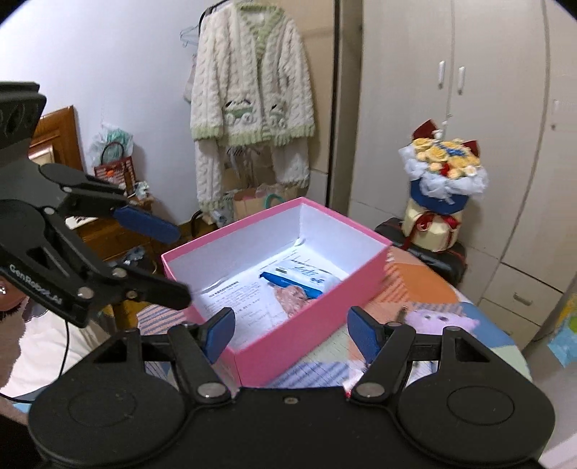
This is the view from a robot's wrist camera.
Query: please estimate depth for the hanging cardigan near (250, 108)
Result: About 38.4 in.
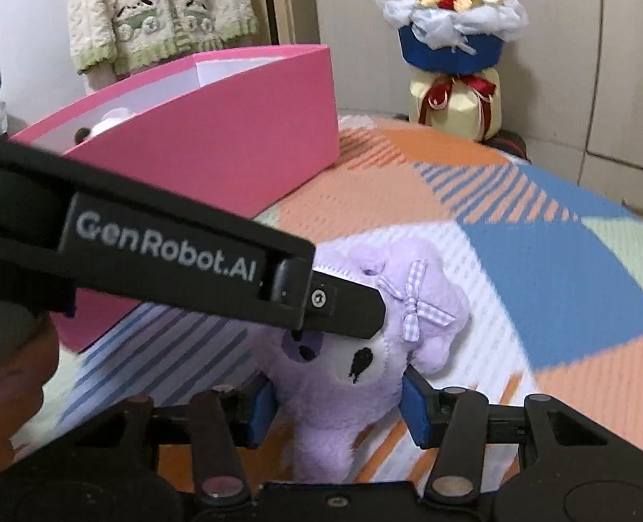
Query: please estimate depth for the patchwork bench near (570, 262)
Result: About 9.0 in.
